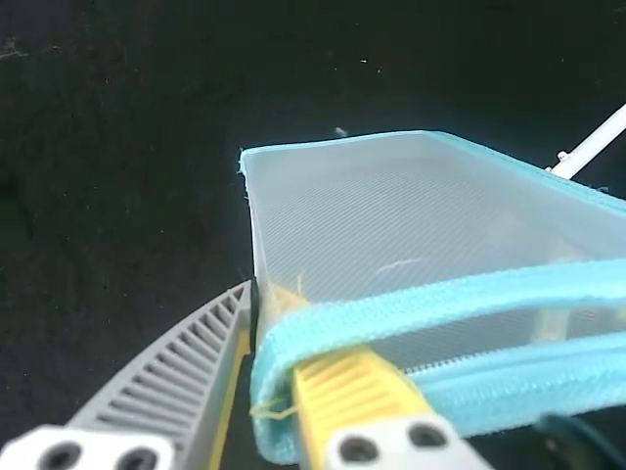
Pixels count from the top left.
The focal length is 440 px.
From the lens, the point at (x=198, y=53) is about 0.285 m away.
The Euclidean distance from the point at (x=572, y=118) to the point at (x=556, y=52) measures 0.045 m.
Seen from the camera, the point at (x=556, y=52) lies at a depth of 0.295 m.
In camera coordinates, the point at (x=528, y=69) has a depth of 0.295 m.
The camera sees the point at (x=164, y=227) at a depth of 0.287 m.
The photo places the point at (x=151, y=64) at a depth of 0.284 m.
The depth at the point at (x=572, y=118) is 0.296 m.
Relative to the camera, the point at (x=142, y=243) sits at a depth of 0.287 m.
